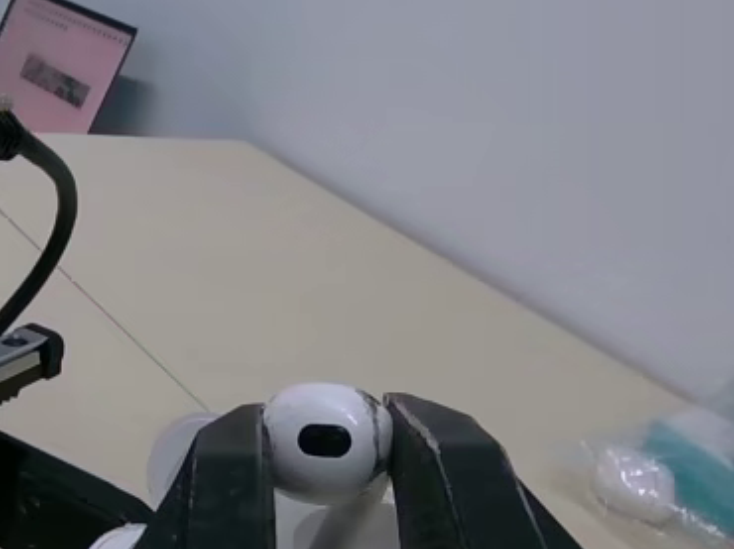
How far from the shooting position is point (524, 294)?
79.8cm

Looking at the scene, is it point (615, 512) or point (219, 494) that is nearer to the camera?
point (219, 494)

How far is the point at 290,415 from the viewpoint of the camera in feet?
0.311

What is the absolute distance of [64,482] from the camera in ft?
0.485

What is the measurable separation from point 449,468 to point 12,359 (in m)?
0.136

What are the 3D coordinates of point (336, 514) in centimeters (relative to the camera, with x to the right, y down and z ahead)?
(-0.4, 3.1, 9.9)

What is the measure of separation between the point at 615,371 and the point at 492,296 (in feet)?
0.435

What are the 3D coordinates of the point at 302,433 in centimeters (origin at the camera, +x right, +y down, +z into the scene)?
(-0.8, 1.9, 9.4)

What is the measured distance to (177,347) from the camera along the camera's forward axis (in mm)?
495

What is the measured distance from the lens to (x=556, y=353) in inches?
27.15

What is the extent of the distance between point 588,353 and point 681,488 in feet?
0.748

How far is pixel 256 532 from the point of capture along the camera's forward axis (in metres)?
0.067

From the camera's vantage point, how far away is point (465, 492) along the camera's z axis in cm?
7.4

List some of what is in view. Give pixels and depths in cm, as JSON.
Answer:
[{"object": "white earbud", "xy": [322, 431], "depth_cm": 9.4}]

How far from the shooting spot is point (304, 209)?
82.1 centimetres

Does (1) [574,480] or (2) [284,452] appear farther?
(1) [574,480]

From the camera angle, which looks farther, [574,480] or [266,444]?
[574,480]

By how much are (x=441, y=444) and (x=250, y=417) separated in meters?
0.022
